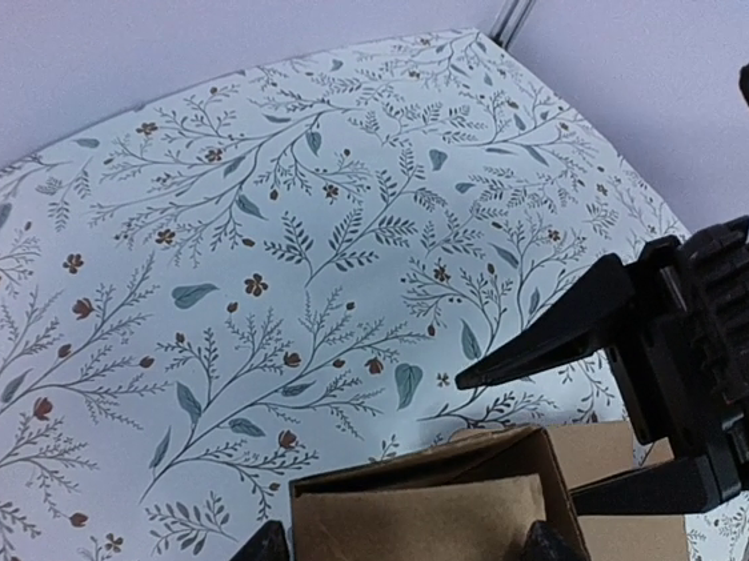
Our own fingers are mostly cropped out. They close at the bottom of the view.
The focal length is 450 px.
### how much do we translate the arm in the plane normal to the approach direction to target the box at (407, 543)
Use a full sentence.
The planar move that aligns the end effector with the box at (407, 543) is 0.0 inches to the right and 0.1 inches up.

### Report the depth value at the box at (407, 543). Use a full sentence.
The camera is separated from the box at (407, 543) by 3.6 inches.

